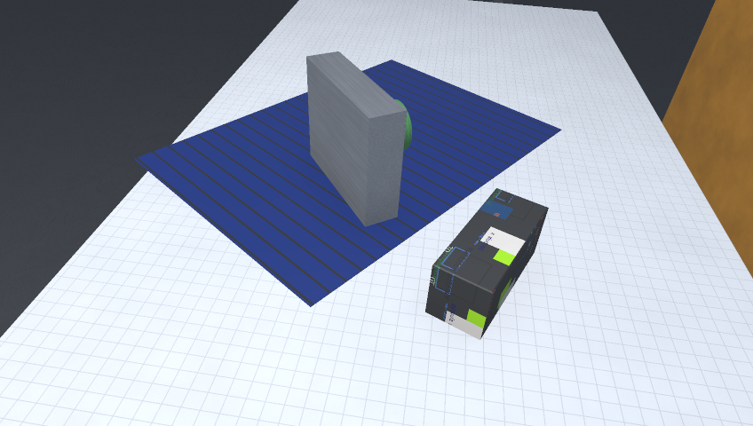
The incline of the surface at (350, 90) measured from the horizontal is 1 deg.
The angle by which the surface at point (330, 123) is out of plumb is 0 deg.
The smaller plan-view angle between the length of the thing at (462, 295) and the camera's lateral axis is 57 deg.
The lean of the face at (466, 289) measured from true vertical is 0 deg.
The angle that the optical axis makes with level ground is 39 deg.
